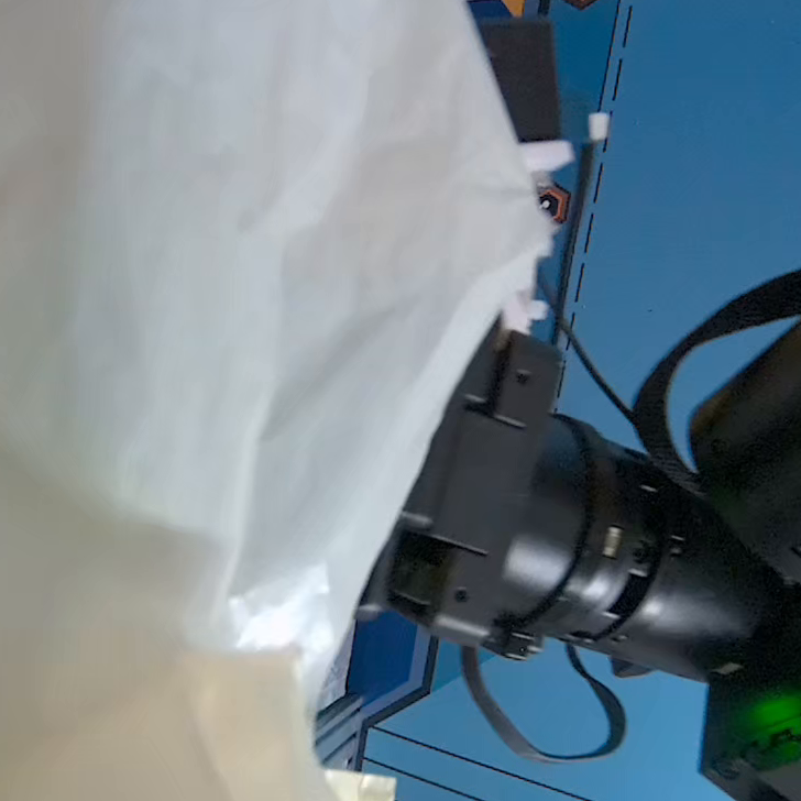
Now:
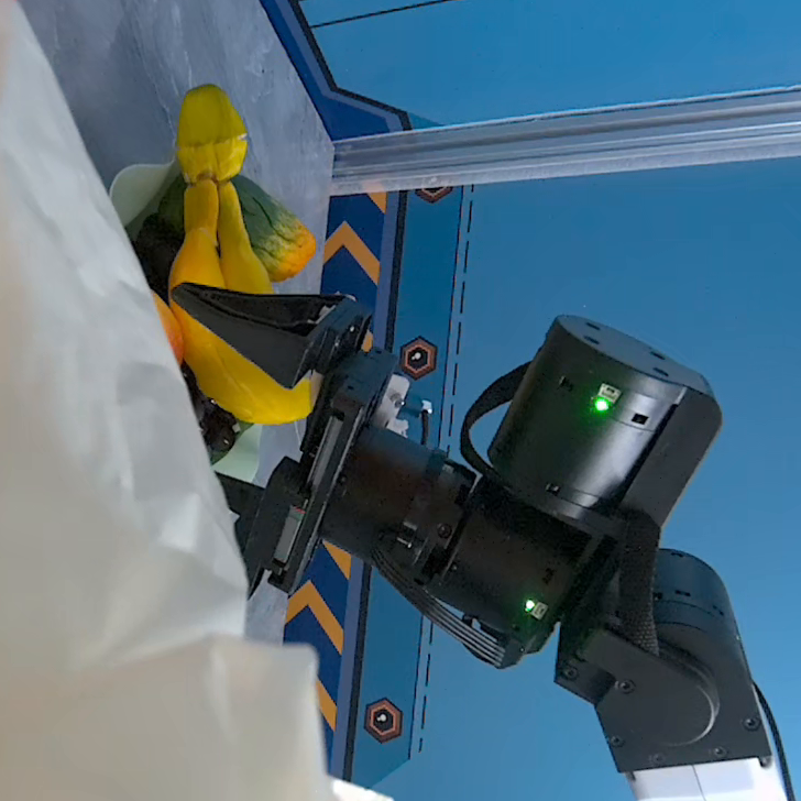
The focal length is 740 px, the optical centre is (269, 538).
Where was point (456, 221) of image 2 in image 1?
[608, 33]
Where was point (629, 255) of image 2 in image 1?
out of view
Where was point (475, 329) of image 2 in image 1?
[616, 172]
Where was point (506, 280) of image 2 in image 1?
[663, 110]
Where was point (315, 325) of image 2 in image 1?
moved
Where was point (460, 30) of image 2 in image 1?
out of view
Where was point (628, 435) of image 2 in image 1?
moved
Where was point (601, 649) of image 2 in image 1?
moved
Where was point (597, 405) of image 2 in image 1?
moved
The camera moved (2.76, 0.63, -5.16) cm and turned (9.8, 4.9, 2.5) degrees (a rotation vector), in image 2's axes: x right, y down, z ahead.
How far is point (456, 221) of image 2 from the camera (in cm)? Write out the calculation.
Same point in image 1: (608, 33)
Lens distortion: small, but non-square pixels can throw off triangulation
Depth by eye ≈ 86.2 cm
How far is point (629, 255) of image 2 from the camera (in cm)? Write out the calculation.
Same point in image 1: out of view, so can't triangulate
Depth by eye ≈ 77.8 cm
